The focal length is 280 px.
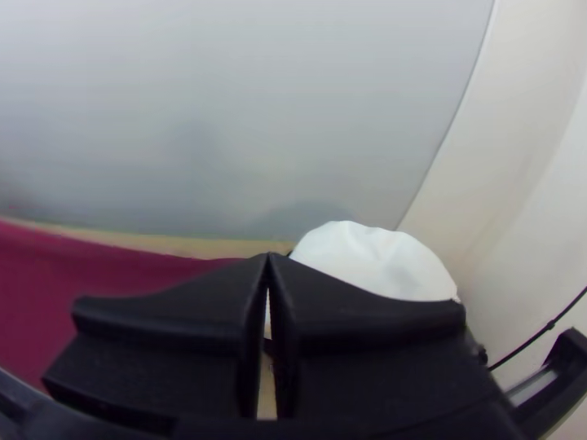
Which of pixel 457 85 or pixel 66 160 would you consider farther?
pixel 457 85

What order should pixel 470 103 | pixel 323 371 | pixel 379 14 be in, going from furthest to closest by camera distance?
pixel 470 103, pixel 379 14, pixel 323 371

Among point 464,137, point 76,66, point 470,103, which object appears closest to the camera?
point 76,66

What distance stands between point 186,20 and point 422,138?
564mm

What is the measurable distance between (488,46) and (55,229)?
3.482 feet

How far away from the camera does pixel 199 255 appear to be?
49.9 cm

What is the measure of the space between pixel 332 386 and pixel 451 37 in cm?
66.3

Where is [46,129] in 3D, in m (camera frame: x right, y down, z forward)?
(-0.445, -0.150, 0.339)

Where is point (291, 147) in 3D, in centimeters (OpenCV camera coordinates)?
(-0.3, -13.9, 52.4)

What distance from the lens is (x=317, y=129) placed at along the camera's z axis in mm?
513

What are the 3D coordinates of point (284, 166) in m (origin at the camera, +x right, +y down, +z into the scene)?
(-0.017, -0.106, 0.551)

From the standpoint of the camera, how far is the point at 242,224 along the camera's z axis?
0.619 m

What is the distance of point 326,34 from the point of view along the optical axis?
39.0cm

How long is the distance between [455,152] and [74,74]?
0.880 metres

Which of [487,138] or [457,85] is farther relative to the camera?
[487,138]

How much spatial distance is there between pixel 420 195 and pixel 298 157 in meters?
0.402

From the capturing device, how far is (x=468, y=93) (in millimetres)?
542

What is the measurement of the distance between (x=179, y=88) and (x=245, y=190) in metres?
0.244

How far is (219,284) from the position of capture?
62 millimetres

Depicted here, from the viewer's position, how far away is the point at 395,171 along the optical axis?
65.1 cm

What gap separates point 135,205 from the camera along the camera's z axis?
1.662 feet

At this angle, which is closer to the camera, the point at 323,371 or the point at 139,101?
the point at 323,371

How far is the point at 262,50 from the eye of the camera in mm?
383
